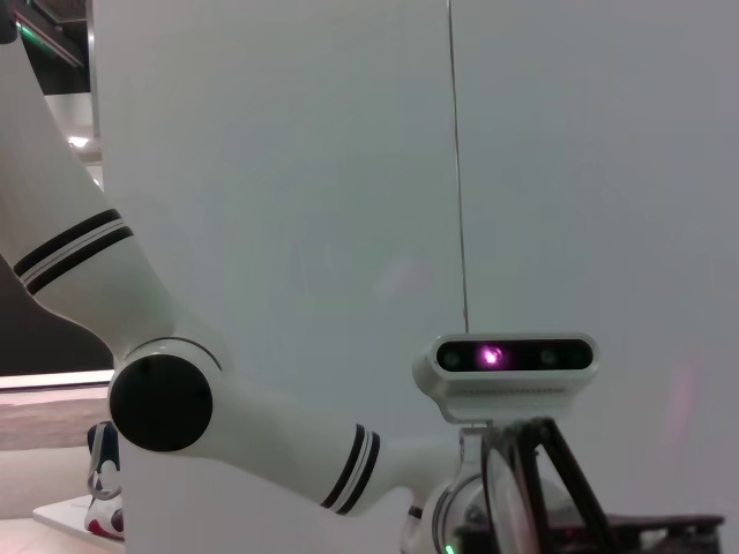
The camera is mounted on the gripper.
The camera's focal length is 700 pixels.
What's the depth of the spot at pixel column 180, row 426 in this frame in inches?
Approx. 15.6 inches
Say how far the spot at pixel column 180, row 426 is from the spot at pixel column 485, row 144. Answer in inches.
Approx. 17.9 inches
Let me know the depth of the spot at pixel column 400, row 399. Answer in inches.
Approx. 28.7 inches
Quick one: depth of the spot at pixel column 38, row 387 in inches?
Approx. 178.4 inches
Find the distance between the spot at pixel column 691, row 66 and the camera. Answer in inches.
Approx. 28.4 inches
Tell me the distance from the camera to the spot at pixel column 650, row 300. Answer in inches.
Approx. 28.6 inches
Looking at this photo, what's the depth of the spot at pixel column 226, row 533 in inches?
Approx. 29.2 inches
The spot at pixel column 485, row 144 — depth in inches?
Approx. 28.5 inches
